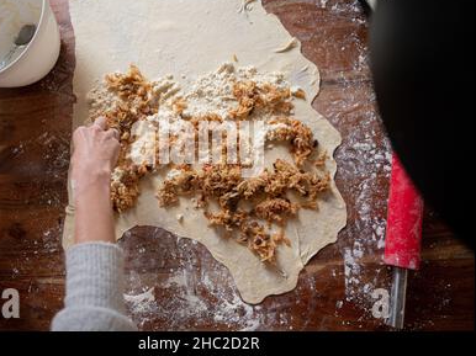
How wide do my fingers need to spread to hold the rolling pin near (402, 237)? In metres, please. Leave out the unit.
0.06

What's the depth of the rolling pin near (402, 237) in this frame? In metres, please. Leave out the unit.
1.21

